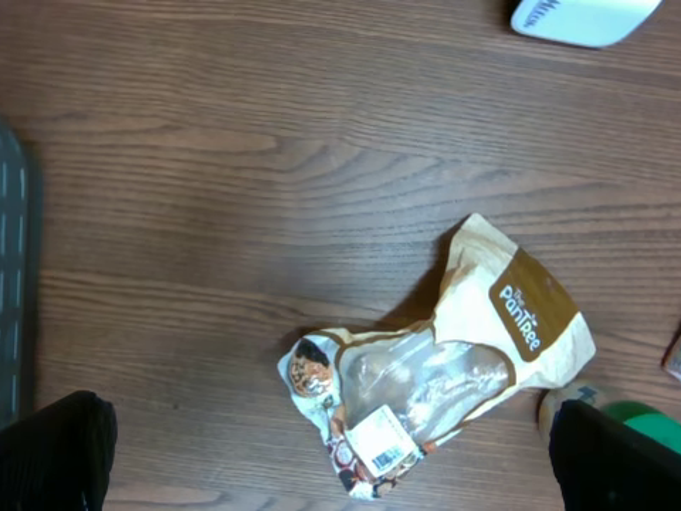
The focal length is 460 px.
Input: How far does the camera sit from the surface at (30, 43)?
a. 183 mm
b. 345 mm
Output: b. 345 mm
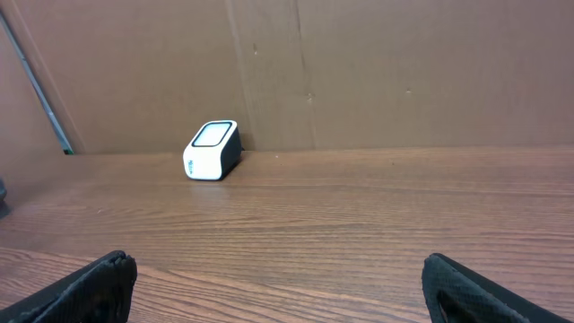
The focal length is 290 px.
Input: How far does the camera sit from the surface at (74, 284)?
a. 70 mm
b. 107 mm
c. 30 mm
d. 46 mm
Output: a. 70 mm
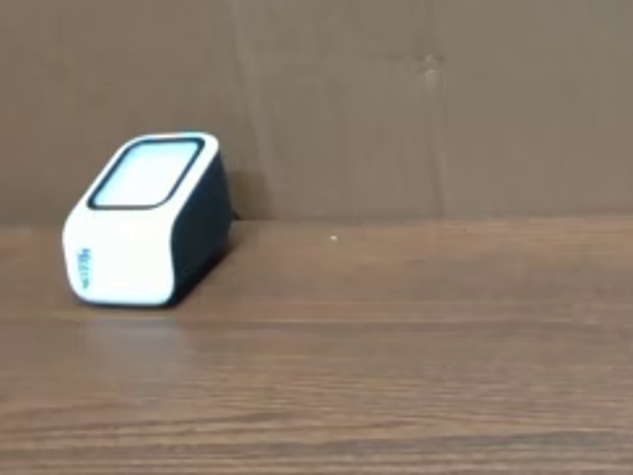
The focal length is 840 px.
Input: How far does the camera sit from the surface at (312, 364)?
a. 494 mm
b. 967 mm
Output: a. 494 mm
